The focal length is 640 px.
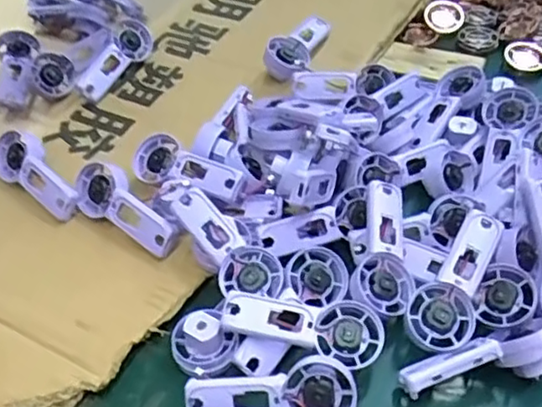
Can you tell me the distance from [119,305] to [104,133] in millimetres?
188

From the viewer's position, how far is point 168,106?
0.558 metres

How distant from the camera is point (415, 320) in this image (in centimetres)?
37.6

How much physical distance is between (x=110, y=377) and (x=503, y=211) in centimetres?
28.0

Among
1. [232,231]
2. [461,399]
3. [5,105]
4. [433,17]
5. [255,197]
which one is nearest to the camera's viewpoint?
[461,399]

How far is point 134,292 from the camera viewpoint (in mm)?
415

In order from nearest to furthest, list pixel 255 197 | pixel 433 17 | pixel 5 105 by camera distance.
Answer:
pixel 255 197
pixel 5 105
pixel 433 17

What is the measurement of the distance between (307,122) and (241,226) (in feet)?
0.302

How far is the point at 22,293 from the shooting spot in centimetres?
42.4

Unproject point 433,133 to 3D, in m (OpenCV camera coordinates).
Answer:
(0.128, -0.056, 0.503)

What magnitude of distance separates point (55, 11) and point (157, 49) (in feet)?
0.388

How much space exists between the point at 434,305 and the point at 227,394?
0.439ft

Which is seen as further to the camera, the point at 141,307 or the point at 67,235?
the point at 67,235

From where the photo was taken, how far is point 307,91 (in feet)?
1.731

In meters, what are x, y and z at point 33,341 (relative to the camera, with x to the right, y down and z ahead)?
(-0.148, 0.086, 0.397)

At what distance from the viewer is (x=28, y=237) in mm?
458

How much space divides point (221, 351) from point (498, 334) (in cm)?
16.6

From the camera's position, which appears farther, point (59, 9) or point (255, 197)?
point (59, 9)

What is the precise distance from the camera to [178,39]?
626mm

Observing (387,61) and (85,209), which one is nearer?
(85,209)

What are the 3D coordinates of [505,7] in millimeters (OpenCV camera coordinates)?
(238, -198, 646)

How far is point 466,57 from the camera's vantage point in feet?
1.933

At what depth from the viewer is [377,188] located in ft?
1.408
